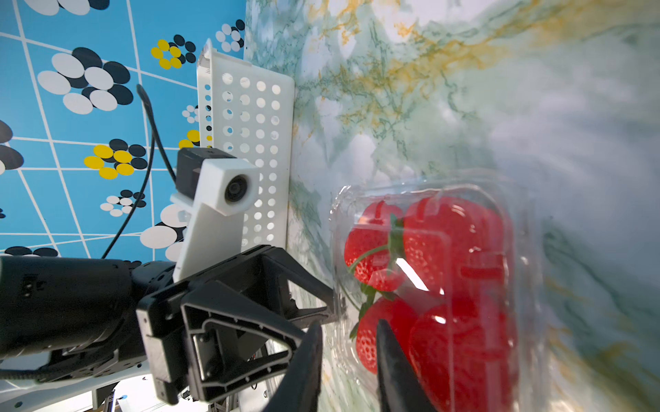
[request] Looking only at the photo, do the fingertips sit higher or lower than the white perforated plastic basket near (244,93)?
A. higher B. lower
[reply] B
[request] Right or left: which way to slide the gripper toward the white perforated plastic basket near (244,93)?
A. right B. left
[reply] B
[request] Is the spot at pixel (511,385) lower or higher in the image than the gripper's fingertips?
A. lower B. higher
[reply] A
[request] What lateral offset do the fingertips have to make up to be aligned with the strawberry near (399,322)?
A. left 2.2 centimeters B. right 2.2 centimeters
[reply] B
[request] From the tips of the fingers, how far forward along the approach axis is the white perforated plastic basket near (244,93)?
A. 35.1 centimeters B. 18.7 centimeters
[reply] B
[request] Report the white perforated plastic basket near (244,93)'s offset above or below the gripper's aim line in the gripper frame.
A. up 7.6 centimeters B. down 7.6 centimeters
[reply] A
